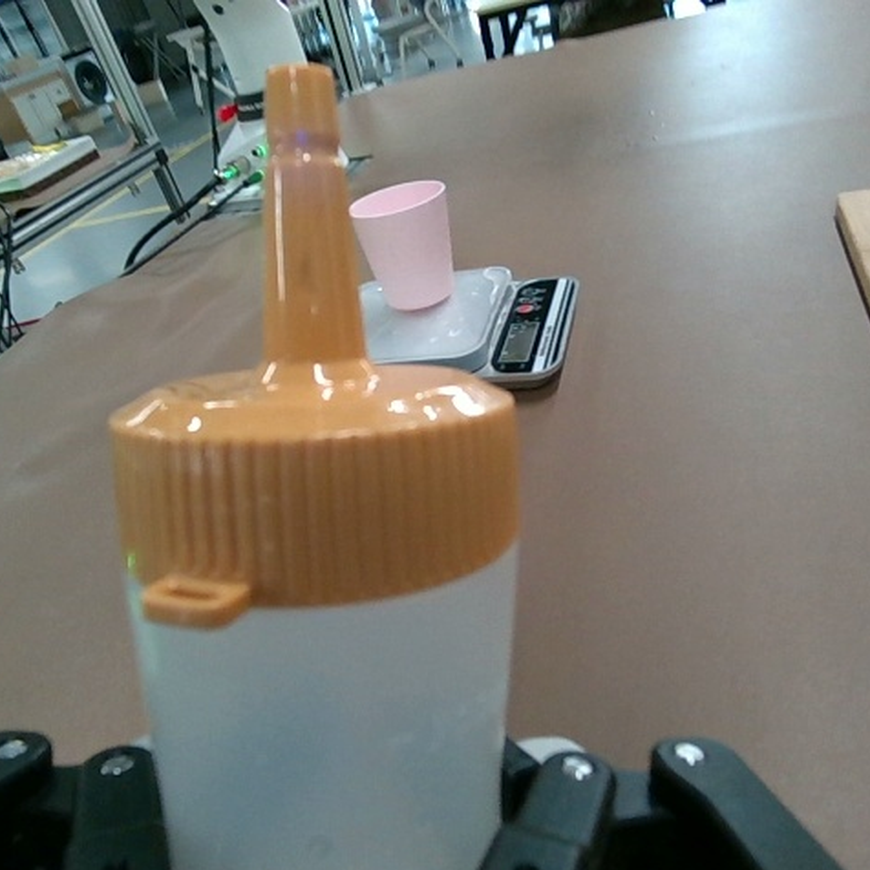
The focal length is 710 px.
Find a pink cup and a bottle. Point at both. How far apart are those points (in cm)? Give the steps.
Pink cup: pixel (399, 220), depth ≈ 51.0 cm
Bottle: pixel (317, 503), depth ≈ 7.8 cm
Difference across the image ≈ 16.7 cm
Depth difference = 51.0 − 7.8 = 43.2 cm
Total distance = √(difference across the image² + depth difference²) = √(16.7² + 43.2²) = 46.3 cm
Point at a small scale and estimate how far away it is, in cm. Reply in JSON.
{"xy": [499, 329], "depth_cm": 53.7}
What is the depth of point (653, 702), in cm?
29.8
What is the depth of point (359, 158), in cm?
116.3
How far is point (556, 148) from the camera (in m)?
0.930
